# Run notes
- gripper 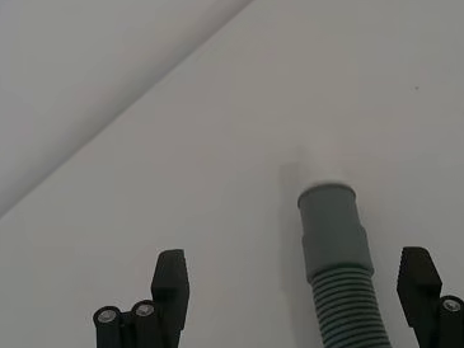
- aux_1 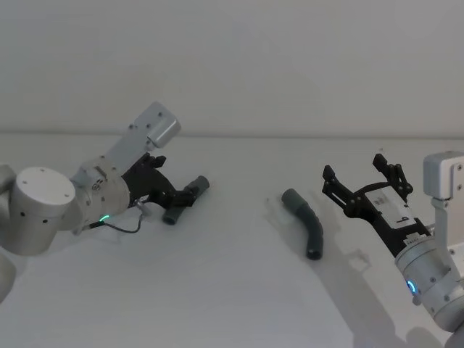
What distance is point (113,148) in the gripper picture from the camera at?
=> 0.31 m.
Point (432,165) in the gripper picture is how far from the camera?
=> 0.24 m.
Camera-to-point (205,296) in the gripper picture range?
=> 0.24 m.
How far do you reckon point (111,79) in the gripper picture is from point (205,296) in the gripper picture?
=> 0.17 m.
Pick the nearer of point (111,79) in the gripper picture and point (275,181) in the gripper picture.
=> Point (275,181) in the gripper picture.
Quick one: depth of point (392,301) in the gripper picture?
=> 0.21 m.
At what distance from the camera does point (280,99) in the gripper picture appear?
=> 0.30 m.
